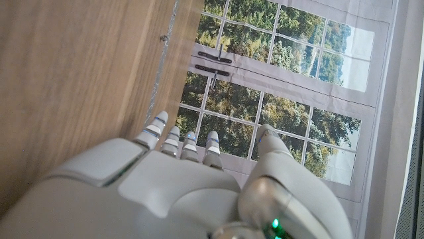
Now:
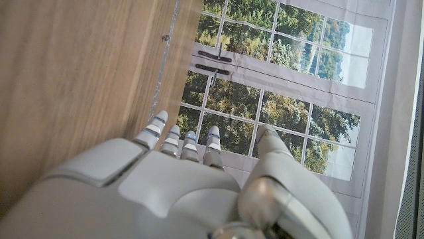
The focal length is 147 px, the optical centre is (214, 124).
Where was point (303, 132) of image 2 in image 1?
[303, 135]
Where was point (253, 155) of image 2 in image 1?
[252, 158]
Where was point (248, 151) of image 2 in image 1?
[247, 154]
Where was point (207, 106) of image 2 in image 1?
[206, 107]
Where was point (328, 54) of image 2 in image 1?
[329, 56]
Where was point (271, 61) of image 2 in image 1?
[271, 63]
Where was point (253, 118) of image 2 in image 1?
[253, 120]
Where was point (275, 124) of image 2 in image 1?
[275, 127]
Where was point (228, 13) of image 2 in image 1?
[228, 14]
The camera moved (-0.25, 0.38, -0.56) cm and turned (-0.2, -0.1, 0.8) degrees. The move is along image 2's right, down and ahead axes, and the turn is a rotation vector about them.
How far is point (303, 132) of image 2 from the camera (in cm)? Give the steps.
Match in image 1: (303, 135)
Lens distortion: small
Without the rotation = (303, 135) rotated by (0.2, 0.1, -0.8) degrees = (303, 133)
Disparity in y = 133 - 132 = 1 px, too small to triangulate
Depth by eye: about 55.6 cm
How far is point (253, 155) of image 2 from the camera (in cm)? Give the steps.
Match in image 1: (252, 158)
Lens distortion: small
Without the rotation = (252, 158) rotated by (0.2, 0.1, -0.8) degrees = (253, 157)
Disparity in y = 157 - 155 = 2 px, too small to triangulate
Depth by eye: about 53.3 cm
